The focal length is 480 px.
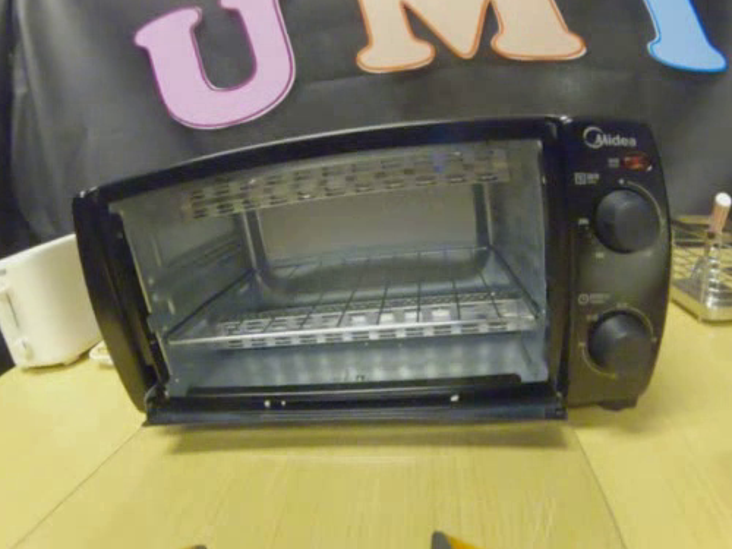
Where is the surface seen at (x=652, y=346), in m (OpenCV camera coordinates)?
(0.166, 0.038, 0.239)

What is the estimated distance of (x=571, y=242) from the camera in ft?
0.764

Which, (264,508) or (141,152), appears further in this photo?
(141,152)

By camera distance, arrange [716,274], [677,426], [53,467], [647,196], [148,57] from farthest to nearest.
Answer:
[148,57] → [716,274] → [53,467] → [677,426] → [647,196]

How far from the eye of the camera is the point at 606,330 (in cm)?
23.8

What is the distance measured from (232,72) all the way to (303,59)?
125 millimetres

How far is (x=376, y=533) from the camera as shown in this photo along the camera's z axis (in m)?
0.200

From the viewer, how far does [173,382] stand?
0.298 m

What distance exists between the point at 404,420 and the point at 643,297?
161 millimetres

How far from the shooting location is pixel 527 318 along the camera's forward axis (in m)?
0.270

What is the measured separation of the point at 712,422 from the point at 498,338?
0.542ft

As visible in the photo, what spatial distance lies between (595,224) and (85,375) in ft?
1.658

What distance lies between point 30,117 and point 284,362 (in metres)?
0.887

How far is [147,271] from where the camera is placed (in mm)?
296

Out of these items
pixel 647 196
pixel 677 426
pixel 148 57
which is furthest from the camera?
pixel 148 57

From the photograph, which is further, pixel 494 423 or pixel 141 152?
pixel 141 152

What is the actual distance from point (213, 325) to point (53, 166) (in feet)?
2.405

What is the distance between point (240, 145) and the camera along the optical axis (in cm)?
75.2

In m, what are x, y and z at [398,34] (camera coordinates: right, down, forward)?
(0.059, -0.428, 0.647)

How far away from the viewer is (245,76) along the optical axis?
0.715m

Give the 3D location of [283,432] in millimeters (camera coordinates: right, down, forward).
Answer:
(-55, 120, 299)

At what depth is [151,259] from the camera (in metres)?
0.302

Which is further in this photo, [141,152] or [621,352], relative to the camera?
[141,152]
